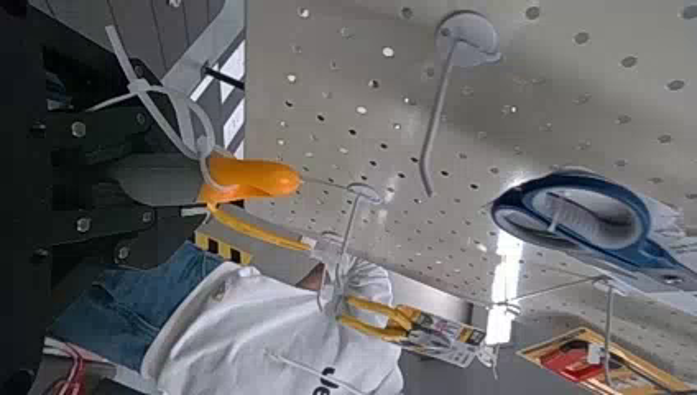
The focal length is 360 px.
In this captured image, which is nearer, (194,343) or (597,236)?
(597,236)

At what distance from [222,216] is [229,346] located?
1.977 feet

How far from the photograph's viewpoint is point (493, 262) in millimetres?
420

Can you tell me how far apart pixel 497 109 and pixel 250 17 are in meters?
0.17

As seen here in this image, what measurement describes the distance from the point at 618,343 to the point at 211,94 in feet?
8.89

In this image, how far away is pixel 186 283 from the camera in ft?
2.79

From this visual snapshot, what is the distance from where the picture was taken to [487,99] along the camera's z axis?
0.23m

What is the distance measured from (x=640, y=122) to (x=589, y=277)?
0.751 ft

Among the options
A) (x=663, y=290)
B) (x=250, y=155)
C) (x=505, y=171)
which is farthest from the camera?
(x=250, y=155)

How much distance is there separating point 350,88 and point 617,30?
15.7 cm

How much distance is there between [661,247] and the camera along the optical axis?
17.6cm

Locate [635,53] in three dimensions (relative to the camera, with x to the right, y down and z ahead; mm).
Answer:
(145, -76, 180)

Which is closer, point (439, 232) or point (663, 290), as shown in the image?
point (663, 290)

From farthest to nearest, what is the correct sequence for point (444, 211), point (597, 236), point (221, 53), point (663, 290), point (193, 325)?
1. point (221, 53)
2. point (193, 325)
3. point (444, 211)
4. point (663, 290)
5. point (597, 236)

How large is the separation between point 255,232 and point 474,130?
0.21 m

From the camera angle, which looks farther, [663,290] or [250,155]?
[250,155]

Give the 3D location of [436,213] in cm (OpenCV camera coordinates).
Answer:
(8.8, 1.2, 36.8)

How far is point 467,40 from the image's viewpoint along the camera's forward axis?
0.20m

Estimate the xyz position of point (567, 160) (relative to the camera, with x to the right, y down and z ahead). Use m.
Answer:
(0.155, -0.030, 0.253)

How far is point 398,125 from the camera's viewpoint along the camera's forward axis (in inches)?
11.05

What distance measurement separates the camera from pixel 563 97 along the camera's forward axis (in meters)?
0.21

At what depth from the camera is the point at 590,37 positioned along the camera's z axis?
7.11 inches

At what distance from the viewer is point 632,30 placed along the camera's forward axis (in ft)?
0.57
